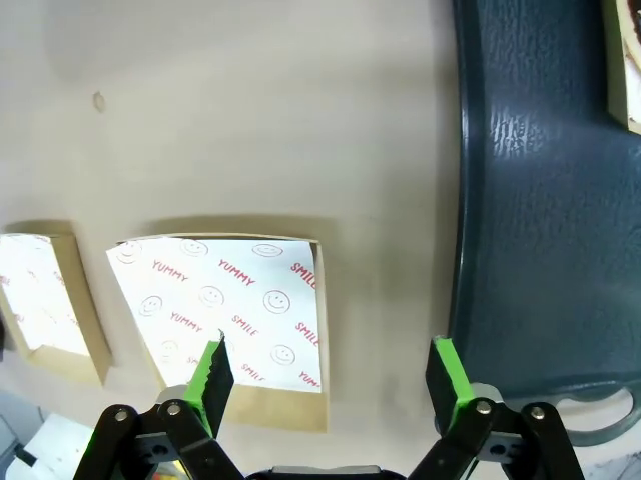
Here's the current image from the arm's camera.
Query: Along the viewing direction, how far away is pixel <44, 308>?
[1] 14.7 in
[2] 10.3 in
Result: [2]
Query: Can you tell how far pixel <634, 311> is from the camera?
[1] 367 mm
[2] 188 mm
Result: [2]
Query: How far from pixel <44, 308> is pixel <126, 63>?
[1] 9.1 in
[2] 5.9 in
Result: [1]
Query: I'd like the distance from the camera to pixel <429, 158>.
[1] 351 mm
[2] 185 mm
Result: [2]
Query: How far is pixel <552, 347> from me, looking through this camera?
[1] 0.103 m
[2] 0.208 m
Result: [2]
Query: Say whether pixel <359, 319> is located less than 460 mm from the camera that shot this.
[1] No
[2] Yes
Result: [2]
